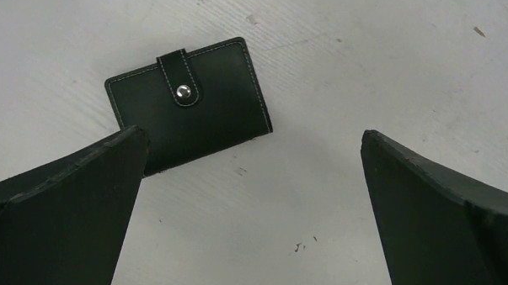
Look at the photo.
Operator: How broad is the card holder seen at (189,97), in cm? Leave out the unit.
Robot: 10.4
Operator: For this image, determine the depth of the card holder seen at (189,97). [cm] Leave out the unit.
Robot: 26.2
